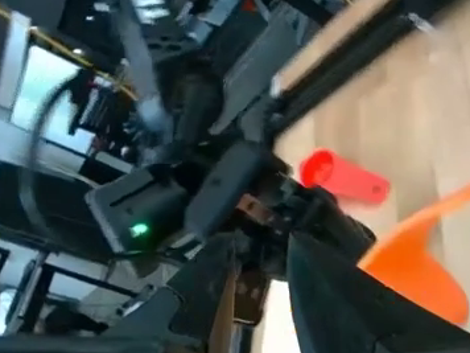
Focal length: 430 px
From the image, the width of the red cup is estimated at 4.3cm.
Looking through the camera, the red cup is about 53.0cm away.
